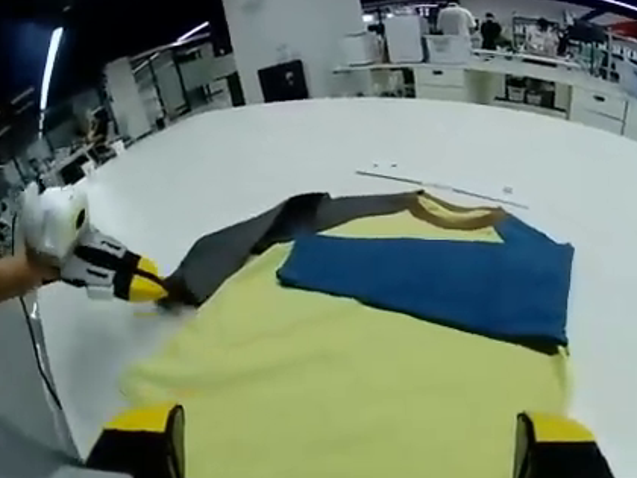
Operator: Is the surface at (527, 455) nearer to the camera than the surface at (266, 11), or the other way round? Answer in JSON.
Robot: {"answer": "surface at (527, 455)"}
Operator: Range to the surface at (460, 457)? I need it in centimetres. Answer in JSON.
Robot: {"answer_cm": 15.8}
Operator: Camera distance of the surface at (181, 75)? I need it in centimetres. Answer in JSON.
Robot: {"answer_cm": 515.5}
Operator: Could you estimate how far the surface at (316, 210) is from the camera? I need it in centimetres. Answer in JSON.
Robot: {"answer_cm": 45.2}
